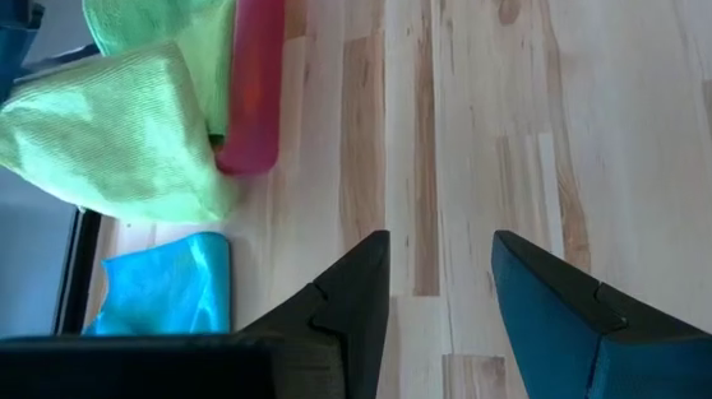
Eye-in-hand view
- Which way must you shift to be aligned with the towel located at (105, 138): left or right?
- Going by the photo, left.
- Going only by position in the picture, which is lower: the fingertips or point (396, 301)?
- Point (396, 301) is lower in the picture.
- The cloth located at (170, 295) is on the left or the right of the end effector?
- Left, that's it.
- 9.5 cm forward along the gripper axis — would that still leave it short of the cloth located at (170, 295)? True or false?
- True.
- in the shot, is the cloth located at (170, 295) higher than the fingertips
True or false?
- False.
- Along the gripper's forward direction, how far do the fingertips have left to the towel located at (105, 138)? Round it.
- 19 cm from the fingertips.
